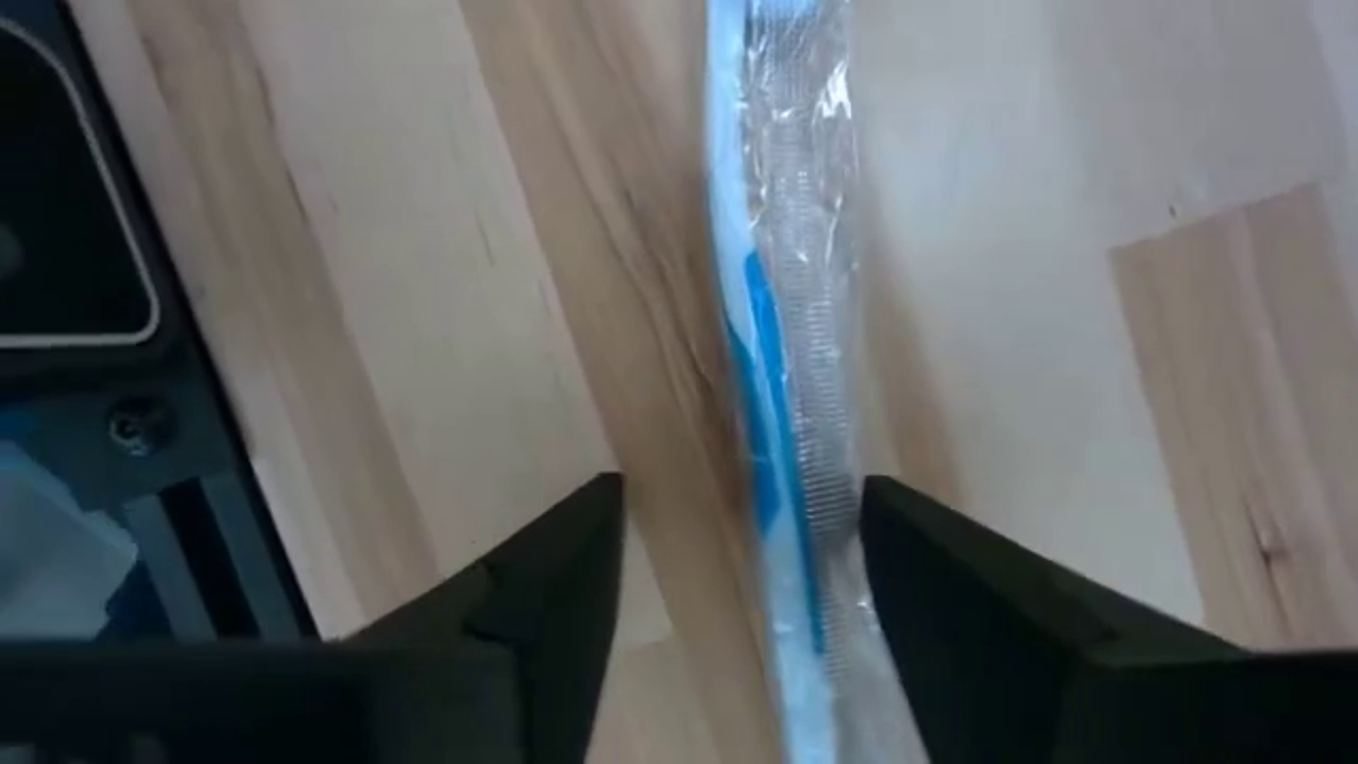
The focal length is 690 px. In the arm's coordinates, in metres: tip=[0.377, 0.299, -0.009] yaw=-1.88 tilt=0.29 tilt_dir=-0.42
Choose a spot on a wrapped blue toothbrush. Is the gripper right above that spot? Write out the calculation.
Wrapped blue toothbrush: pixel (775, 361)
Where the gripper would land: (745, 502)
Gap right in the image ≈ 0.003 m
Gap up in the image ≈ 0.022 m
Image right, in the arm's axes = (cos(yaw), sin(yaw)) = (cos(-1.88), sin(-1.88)) = (-0.304, -0.953)
Image up, in the arm's axes = (-sin(yaw), cos(yaw)) = (0.953, -0.304)
Move = gap right * image right + gap up * image up = 0.003 * (-0.304, -0.953) + 0.022 * (0.953, -0.304) = (0.020, -0.010) m
New position = tip + move = (0.377, 0.299) + (0.020, -0.010) = (0.397, 0.289) m
Length of the move = sqrt(0.020^2 + (-0.010)^2) = 0.022 m
Lined up (within 0.02 m)? 0.022 >= 0.02, so no
